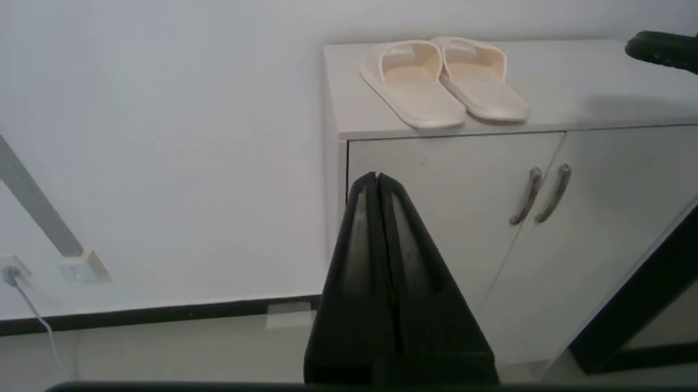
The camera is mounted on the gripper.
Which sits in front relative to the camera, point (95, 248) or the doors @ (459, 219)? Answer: doors @ (459, 219)
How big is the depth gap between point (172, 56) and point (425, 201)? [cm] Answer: 12.0
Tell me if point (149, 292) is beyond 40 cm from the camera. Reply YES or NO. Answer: YES
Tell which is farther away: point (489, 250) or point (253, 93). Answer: point (253, 93)
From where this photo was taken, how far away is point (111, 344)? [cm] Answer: 89.0
